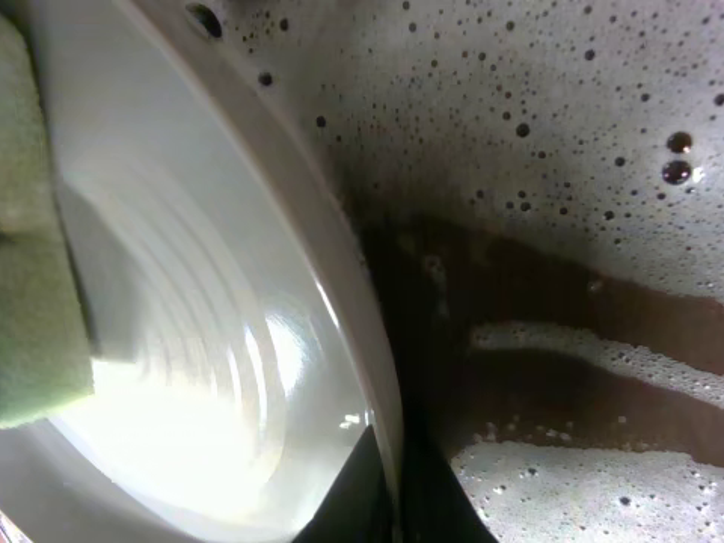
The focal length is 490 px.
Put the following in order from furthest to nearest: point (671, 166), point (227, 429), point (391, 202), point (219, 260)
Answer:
point (227, 429) → point (219, 260) → point (391, 202) → point (671, 166)

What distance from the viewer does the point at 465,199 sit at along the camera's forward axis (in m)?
0.074

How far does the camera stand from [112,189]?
114 mm

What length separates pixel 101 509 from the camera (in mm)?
179

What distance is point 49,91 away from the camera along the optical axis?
0.114 m

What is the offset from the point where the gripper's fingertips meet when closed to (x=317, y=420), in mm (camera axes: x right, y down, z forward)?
(-16, -2, 14)

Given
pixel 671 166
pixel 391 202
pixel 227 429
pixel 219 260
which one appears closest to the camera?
pixel 671 166

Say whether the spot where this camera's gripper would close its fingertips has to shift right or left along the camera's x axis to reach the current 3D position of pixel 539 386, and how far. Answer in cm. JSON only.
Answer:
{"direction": "right", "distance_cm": 2.3}

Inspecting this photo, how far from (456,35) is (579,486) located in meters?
0.076

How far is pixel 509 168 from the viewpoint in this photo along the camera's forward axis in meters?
0.069

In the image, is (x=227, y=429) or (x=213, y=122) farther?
(x=227, y=429)

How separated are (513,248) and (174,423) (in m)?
0.110

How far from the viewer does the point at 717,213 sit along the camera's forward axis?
58 mm

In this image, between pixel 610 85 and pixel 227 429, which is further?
pixel 227 429

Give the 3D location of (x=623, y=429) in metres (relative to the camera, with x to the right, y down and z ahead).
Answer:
(0.042, 0.025, 0.075)

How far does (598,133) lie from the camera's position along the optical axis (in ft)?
0.201

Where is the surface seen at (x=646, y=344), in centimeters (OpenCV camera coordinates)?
(4.1, 1.1, 6.8)

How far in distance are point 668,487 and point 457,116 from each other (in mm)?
67

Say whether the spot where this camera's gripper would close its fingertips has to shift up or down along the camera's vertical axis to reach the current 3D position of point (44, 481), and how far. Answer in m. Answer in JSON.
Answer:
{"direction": "down", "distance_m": 0.043}

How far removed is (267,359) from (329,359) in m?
0.017

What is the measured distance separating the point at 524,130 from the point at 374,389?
0.051 m

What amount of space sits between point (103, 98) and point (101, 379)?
8.3 centimetres

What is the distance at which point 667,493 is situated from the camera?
7.5 centimetres

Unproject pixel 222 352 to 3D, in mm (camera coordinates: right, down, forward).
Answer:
(-32, 19, 116)

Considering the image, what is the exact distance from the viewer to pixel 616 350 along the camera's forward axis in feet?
0.232

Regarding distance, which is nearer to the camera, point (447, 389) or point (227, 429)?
point (447, 389)

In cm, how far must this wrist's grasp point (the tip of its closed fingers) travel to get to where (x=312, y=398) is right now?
2.2
